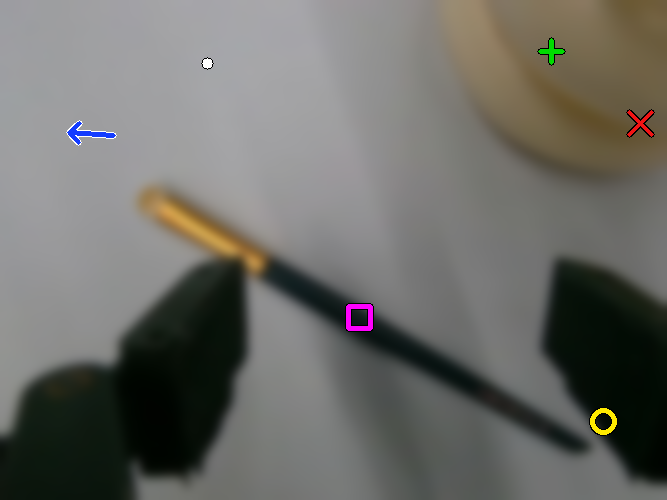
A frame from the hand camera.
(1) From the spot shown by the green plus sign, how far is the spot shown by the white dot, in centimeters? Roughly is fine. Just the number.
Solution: 10
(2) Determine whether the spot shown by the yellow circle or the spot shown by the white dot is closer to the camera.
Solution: spot shown by the yellow circle
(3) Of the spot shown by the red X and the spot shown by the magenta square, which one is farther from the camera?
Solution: spot shown by the magenta square
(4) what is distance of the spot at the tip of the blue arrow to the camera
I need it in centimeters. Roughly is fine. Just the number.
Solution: 14
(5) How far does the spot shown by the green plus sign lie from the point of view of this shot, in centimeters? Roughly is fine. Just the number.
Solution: 9
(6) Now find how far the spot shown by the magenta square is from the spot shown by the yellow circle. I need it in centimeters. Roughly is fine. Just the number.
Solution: 7
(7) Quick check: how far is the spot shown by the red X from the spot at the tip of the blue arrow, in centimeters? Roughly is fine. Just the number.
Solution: 16
